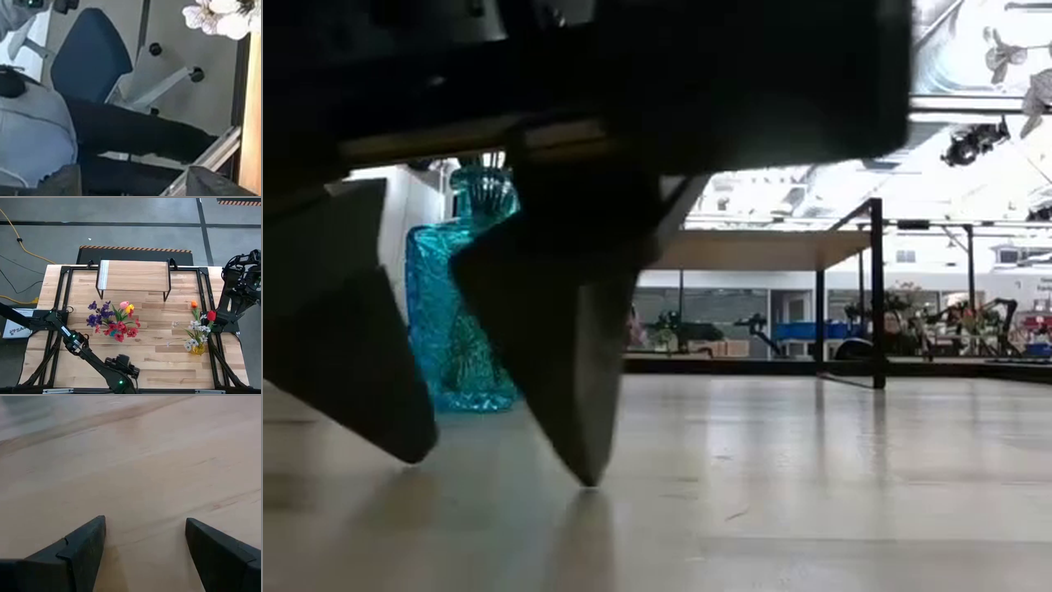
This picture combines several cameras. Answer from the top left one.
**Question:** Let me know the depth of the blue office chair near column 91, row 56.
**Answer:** About 172 centimetres.

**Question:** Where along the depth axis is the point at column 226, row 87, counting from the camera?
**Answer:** I'd say 172 centimetres.

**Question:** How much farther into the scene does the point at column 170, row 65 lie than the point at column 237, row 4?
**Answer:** Looks like 185 centimetres.

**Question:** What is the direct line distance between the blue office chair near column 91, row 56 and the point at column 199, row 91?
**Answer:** They're about 50 centimetres apart.

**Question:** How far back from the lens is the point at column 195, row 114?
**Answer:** I'd say 183 centimetres.

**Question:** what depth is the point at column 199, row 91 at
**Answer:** Somewhere near 185 centimetres.

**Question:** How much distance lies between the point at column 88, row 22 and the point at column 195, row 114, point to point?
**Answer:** Looks like 61 centimetres.

